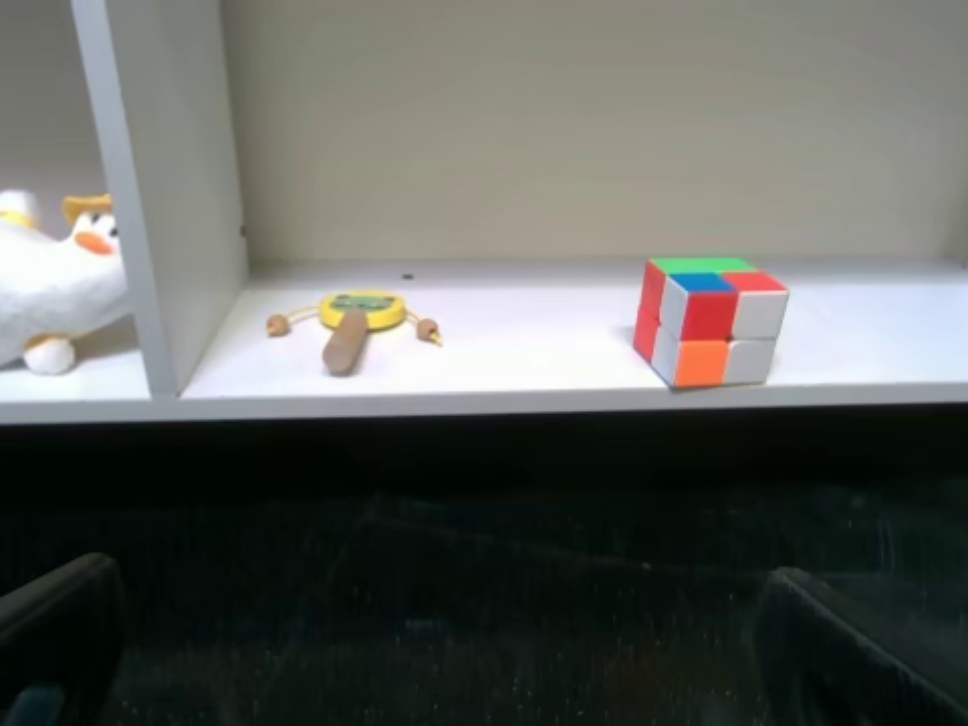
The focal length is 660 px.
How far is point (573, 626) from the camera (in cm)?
29.0
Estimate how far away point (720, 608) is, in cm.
29.6
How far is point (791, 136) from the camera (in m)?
0.459
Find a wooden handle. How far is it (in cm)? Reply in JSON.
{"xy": [343, 349], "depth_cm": 33.4}
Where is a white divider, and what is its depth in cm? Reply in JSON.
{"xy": [150, 39], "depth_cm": 28.5}
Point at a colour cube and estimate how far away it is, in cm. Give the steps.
Pixel: (710, 313)
Opposite edges: (638, 322), (781, 322)
Span in the image = 781 − 638 = 143 px
True span ≈ 6.6 cm
Distance = focal length × true span / span in the image = 660 × 6.6 / 143 = 30.5 cm
